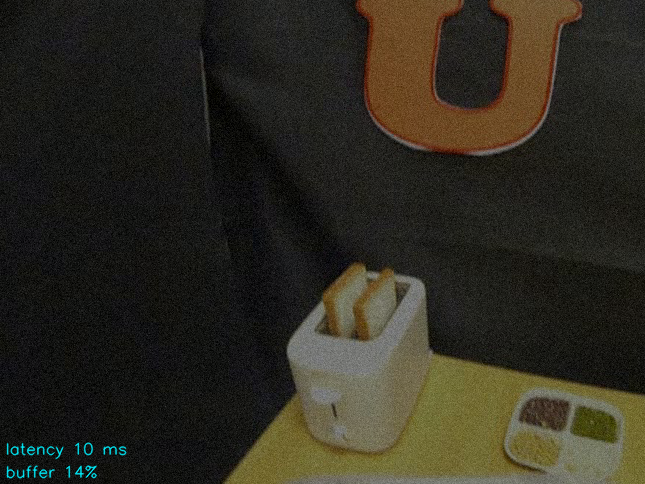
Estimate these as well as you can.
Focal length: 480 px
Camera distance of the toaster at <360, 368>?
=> 439 mm
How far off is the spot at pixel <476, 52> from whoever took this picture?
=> 594 mm
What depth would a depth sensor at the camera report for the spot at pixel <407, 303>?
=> 533 mm
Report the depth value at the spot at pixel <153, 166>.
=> 698 mm
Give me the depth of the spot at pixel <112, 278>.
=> 673 mm
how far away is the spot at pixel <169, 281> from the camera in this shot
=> 753 mm
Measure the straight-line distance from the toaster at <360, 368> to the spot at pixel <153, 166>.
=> 486 mm
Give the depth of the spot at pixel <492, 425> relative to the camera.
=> 511 mm
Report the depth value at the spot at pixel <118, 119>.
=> 636 mm
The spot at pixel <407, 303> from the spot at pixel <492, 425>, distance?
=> 208 mm
